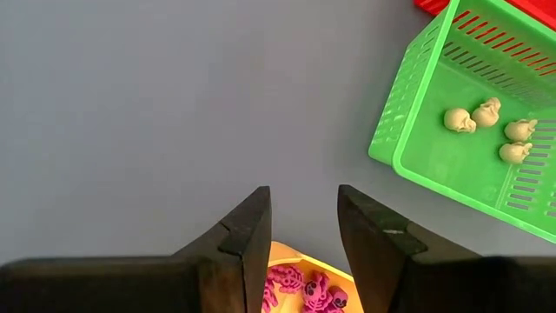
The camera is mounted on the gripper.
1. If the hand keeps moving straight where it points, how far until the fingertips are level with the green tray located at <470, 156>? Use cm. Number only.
10.9
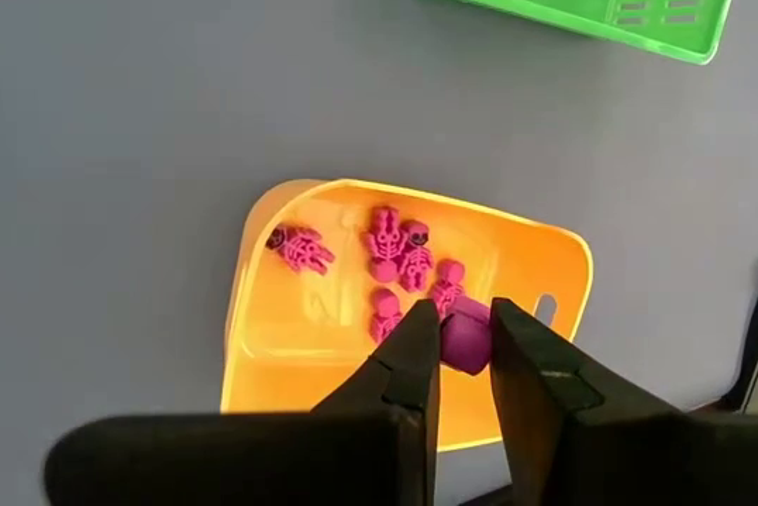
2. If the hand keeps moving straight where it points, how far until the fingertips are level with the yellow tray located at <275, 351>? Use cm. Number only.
7.9
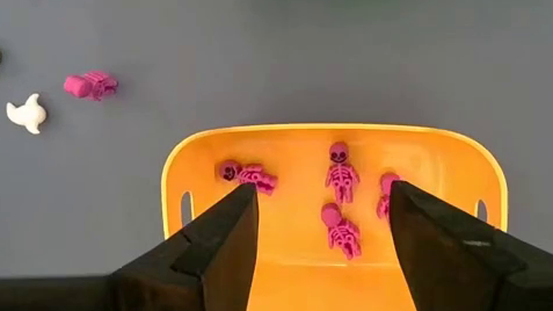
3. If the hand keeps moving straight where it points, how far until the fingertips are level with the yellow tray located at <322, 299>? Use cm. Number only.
6.8
